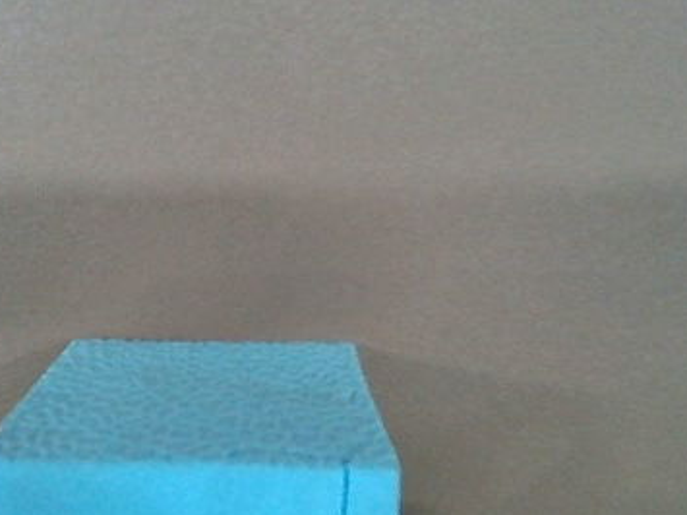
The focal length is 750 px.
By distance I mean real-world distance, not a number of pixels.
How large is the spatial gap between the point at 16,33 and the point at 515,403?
123 mm

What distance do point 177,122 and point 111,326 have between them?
44mm

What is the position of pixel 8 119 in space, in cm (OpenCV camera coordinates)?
(-6.4, -2.7, 13.8)

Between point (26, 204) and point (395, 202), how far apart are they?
0.072m

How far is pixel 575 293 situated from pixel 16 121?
0.114 metres

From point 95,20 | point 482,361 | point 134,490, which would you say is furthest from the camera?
point 482,361

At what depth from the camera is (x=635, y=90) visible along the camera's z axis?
14.5cm

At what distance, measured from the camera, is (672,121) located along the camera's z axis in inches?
5.78

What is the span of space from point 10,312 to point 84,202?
0.029 m

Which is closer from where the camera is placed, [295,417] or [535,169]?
[295,417]

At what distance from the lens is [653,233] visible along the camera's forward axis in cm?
15.2

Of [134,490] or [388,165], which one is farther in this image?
[388,165]

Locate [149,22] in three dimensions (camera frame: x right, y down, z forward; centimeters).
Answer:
(-3.6, -4.3, 13.6)

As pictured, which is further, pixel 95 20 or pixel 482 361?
pixel 482 361

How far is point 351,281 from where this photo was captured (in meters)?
0.151

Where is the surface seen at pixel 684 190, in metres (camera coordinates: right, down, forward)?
(0.064, -0.012, 0.150)

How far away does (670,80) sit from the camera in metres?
0.145

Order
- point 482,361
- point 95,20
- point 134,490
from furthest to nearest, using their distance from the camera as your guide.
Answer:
point 482,361
point 95,20
point 134,490

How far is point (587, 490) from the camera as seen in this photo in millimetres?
166

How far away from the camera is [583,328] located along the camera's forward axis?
156 millimetres

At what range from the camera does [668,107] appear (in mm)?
146

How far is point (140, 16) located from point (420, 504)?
11.5 cm

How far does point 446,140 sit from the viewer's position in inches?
5.70
